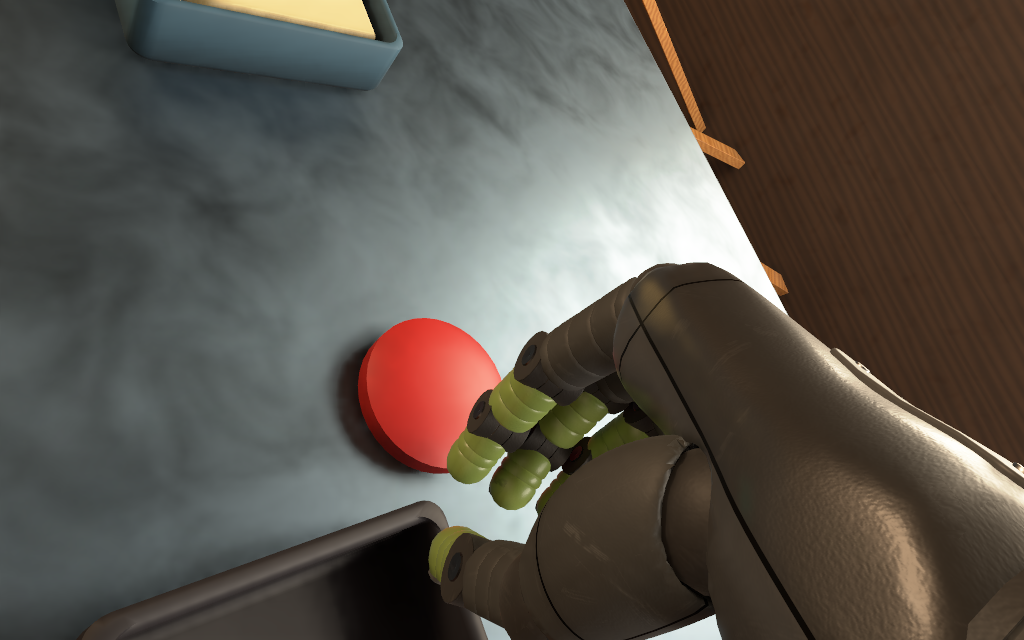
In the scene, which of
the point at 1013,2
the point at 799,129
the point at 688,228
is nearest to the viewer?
the point at 688,228

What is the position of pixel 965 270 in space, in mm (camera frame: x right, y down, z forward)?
(1105, -121, 1570)

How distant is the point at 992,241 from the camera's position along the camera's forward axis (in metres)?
1.52

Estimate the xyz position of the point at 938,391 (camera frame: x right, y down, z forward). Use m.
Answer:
(1.087, 0.182, 1.641)

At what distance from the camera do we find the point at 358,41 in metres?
0.36

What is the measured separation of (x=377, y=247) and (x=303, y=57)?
0.11 meters

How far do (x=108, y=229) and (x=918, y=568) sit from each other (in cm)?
30.3

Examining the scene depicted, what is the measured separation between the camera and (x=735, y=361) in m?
0.10

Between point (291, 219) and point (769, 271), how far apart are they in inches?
69.88

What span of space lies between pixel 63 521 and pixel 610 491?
212 millimetres

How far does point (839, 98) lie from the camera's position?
173.6 centimetres

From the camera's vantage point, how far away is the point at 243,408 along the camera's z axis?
0.896ft

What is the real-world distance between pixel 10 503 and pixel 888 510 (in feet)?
0.84

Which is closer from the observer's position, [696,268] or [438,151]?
[696,268]

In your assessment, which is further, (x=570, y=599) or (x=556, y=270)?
(x=556, y=270)

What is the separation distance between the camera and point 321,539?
0.23 metres

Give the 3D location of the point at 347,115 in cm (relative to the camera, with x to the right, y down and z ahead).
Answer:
(-9.8, -12.2, 38.3)

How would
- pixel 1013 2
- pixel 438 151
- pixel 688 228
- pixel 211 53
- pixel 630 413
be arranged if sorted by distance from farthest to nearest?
1. pixel 1013 2
2. pixel 688 228
3. pixel 438 151
4. pixel 211 53
5. pixel 630 413

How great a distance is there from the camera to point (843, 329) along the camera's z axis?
1794 millimetres

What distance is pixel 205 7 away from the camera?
30.3 centimetres

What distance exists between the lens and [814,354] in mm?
102

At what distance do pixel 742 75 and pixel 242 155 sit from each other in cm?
191.2

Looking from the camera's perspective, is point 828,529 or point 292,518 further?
point 292,518
